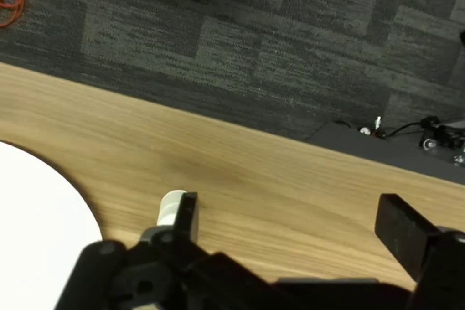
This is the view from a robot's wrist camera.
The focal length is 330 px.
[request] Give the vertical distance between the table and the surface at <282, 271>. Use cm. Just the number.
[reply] 0.0
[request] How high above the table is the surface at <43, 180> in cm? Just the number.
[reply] 1.6
